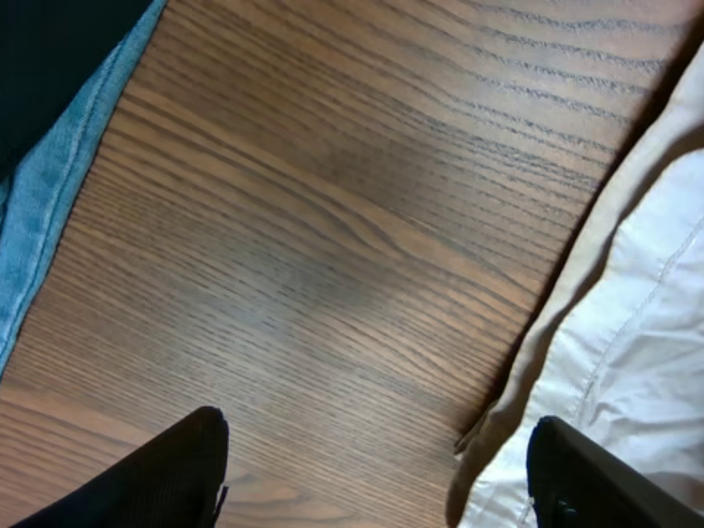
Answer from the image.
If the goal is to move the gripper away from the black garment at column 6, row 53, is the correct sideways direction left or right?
right

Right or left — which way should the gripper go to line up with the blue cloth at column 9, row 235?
left

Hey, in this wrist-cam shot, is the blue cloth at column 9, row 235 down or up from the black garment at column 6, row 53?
down

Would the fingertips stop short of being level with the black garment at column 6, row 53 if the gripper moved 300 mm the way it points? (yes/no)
no

